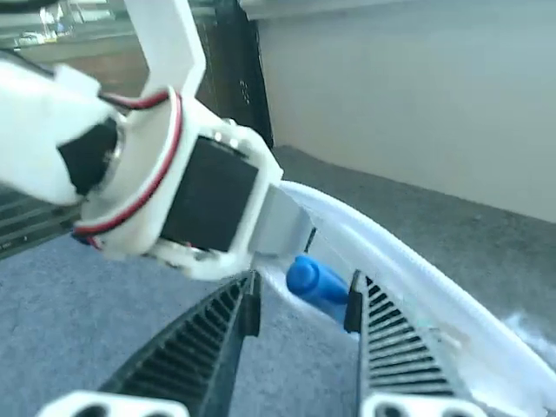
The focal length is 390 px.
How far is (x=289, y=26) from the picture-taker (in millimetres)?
602

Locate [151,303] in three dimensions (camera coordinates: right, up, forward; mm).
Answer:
(-143, -99, 410)

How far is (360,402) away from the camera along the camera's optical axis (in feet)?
0.246

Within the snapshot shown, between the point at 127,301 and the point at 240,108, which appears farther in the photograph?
the point at 240,108

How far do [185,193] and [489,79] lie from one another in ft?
1.357

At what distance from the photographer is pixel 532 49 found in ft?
1.235

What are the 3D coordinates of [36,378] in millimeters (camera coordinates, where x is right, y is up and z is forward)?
(-217, -146, 337)

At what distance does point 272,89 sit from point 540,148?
1.445 ft

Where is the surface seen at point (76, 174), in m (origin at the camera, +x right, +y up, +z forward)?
(-0.061, 0.010, 0.114)

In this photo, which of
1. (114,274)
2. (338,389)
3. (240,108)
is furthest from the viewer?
(240,108)

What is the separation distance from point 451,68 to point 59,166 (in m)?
0.442

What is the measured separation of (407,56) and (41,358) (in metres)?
0.506

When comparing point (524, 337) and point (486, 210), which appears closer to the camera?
point (524, 337)

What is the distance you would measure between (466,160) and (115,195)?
464mm

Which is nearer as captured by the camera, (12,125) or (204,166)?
(12,125)

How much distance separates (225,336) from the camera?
3.85 inches

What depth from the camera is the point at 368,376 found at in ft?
0.271

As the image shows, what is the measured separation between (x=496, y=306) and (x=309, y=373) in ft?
0.574

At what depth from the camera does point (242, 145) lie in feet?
0.403

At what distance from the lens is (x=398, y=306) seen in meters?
0.110

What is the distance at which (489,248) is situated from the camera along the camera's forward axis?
1.377 feet

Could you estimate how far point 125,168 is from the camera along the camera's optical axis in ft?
0.385

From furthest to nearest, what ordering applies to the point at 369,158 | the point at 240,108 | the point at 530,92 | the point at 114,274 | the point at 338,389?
the point at 240,108 → the point at 369,158 → the point at 114,274 → the point at 530,92 → the point at 338,389
